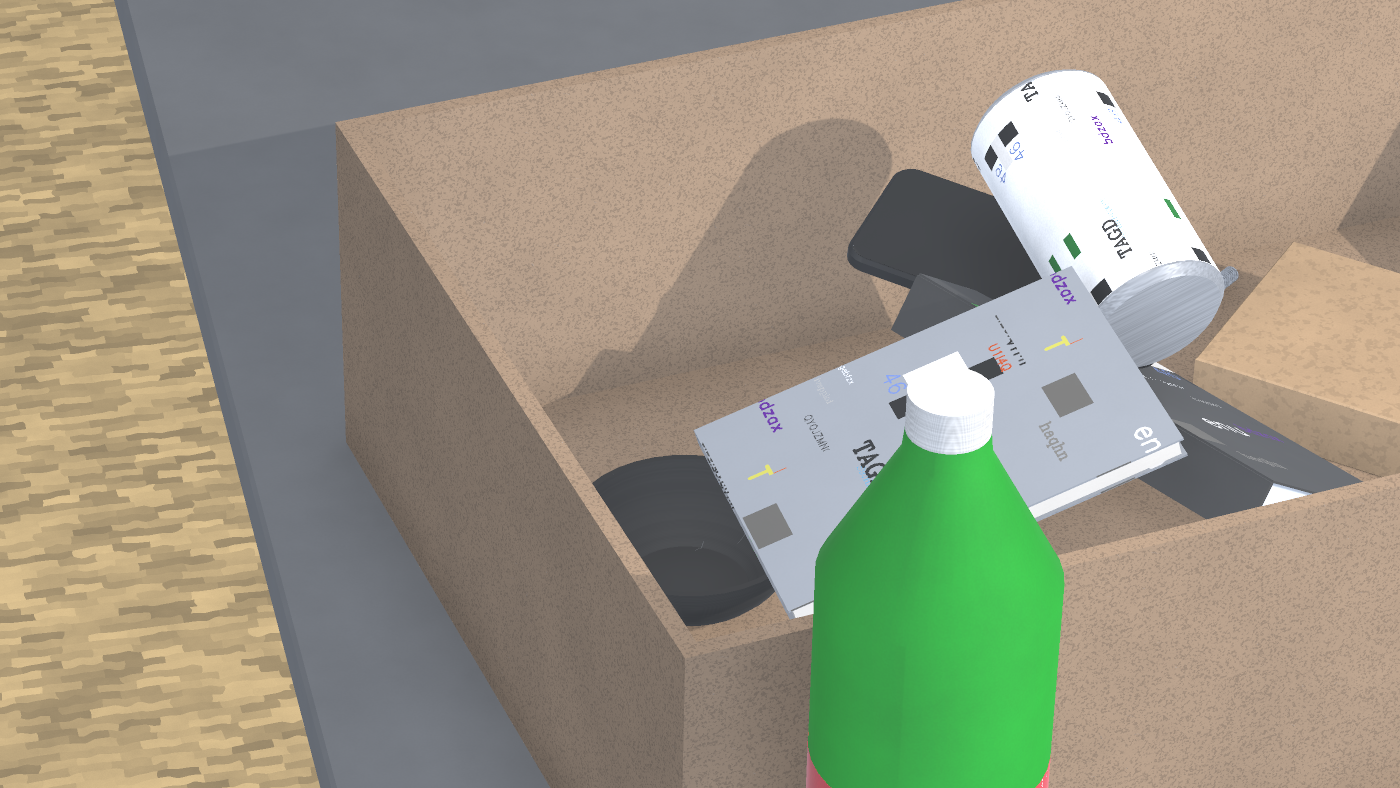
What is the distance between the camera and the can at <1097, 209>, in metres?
1.89
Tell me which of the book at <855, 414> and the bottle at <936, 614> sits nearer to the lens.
bottle
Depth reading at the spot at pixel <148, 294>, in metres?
3.69
